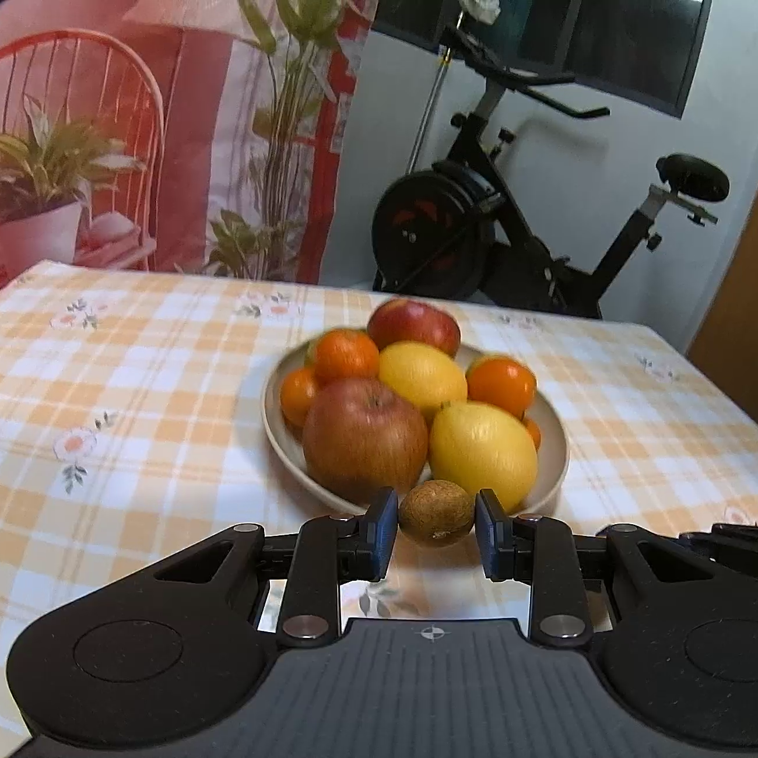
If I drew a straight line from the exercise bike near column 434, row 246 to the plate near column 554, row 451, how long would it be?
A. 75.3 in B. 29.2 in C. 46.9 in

C

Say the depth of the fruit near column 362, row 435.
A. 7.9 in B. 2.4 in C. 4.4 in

A

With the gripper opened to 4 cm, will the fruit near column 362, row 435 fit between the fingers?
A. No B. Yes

A

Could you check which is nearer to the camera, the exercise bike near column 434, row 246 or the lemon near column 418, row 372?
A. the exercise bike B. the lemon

B

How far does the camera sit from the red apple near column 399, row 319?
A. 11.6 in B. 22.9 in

A

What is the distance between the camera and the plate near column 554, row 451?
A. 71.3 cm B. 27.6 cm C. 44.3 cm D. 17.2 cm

B

